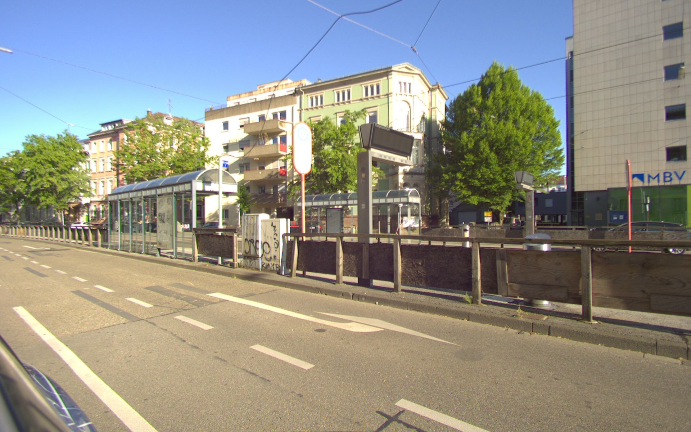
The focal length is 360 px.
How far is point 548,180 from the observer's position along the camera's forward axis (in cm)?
2851

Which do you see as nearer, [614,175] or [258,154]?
[614,175]

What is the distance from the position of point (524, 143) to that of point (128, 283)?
97.6 feet

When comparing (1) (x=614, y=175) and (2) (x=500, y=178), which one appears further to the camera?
(1) (x=614, y=175)

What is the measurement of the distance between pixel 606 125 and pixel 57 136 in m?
71.8

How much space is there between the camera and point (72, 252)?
17567 millimetres

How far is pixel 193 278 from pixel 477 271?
6974mm

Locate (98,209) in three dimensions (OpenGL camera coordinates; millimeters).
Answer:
(-39955, 834, -59472)

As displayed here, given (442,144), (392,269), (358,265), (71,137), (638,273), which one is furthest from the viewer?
(71,137)

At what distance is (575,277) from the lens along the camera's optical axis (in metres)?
4.71

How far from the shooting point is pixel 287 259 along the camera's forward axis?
28.4ft

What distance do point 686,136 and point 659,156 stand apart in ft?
7.03

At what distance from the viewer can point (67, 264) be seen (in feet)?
40.9

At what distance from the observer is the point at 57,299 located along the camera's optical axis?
6850 millimetres

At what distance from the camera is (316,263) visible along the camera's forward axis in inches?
310

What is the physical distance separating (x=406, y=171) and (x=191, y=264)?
2650 centimetres

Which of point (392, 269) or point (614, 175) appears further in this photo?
point (614, 175)

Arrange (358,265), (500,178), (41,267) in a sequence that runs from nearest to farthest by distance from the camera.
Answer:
(358,265) → (41,267) → (500,178)

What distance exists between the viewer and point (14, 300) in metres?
6.86

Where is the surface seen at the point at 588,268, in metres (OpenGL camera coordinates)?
(3.19, -0.67, -4.62)

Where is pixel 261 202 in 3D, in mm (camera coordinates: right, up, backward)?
(-8993, 1316, -41216)

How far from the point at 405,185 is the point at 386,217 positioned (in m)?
4.04

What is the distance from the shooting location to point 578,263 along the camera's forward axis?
4688 millimetres
